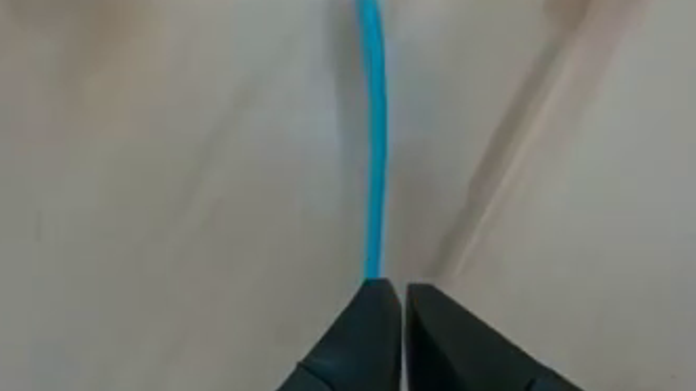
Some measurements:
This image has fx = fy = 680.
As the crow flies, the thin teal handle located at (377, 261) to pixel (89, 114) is 7 cm.
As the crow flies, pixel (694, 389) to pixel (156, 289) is 14 cm.
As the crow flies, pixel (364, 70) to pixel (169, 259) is 6 cm.
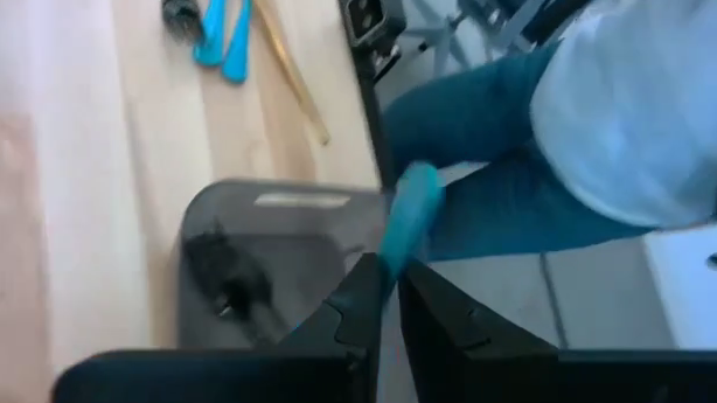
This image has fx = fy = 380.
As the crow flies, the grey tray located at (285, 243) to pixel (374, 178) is 10 cm.
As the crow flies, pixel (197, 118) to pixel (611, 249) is 275 cm.
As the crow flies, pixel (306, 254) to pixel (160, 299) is 10 cm.
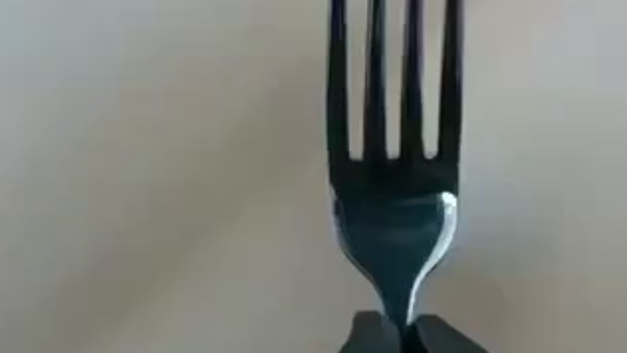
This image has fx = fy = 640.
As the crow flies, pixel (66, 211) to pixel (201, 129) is 3 cm.
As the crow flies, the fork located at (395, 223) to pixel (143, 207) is 5 cm.
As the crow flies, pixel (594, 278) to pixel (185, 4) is 9 cm.
